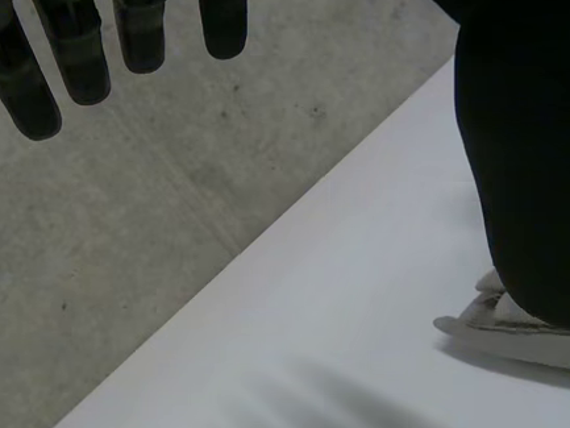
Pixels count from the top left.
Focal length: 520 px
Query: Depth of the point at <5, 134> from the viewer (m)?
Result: 0.565 meters
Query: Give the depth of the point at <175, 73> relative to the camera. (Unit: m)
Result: 0.651 meters
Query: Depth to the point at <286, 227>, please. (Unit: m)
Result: 0.647 meters
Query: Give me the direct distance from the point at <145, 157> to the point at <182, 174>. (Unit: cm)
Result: 5.1 centimeters
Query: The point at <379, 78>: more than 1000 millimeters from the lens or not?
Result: no
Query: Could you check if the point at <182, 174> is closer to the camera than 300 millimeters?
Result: no
